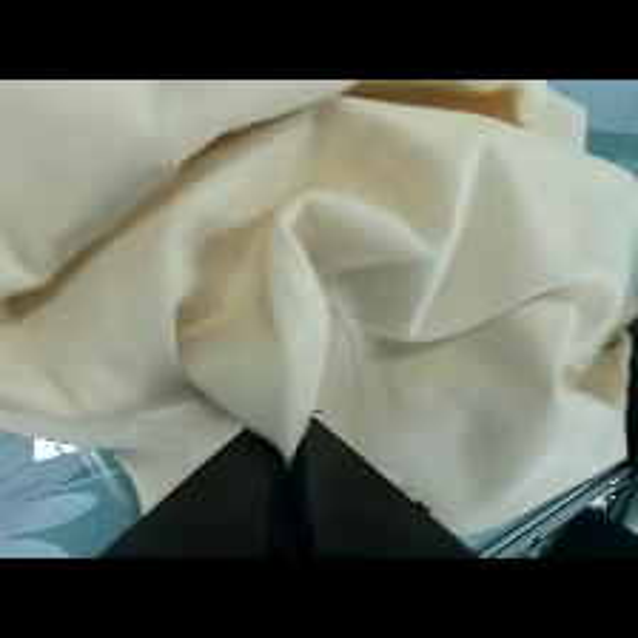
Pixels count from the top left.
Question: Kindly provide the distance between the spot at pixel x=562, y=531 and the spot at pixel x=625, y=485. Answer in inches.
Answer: about 4.9 inches

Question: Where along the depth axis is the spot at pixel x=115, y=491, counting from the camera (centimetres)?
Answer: about 25.2 centimetres

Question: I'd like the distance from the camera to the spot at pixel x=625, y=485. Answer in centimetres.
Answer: about 69.2 centimetres

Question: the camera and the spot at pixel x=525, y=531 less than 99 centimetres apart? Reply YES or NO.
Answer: YES

